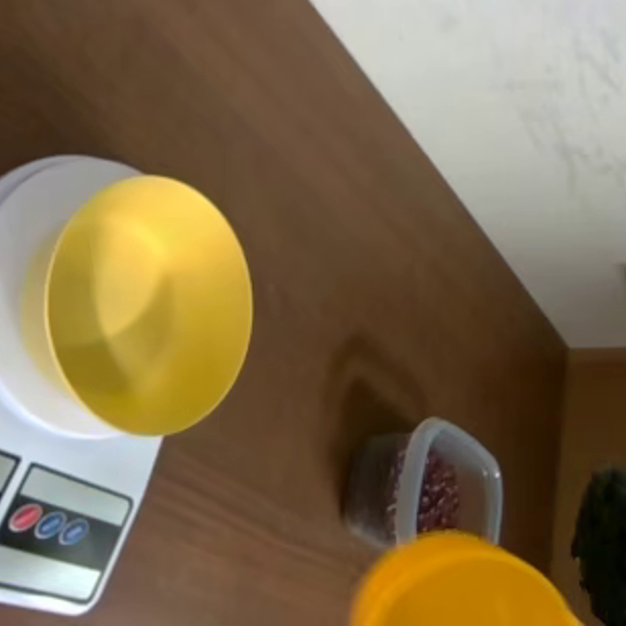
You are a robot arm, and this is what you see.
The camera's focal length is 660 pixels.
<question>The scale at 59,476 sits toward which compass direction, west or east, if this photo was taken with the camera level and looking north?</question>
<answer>west</answer>
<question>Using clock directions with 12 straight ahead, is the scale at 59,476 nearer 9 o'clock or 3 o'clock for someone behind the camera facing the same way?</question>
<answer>9 o'clock</answer>
